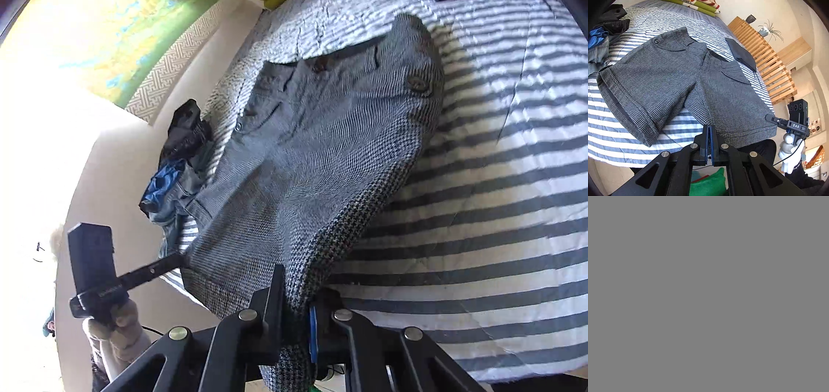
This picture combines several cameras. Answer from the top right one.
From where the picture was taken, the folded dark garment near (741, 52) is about 517mm away.
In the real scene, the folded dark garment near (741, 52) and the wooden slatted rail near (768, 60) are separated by 353mm, point to point.
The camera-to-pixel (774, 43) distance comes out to 1790mm.
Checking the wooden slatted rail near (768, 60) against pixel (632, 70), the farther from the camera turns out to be the wooden slatted rail near (768, 60).
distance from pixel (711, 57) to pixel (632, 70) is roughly 282mm
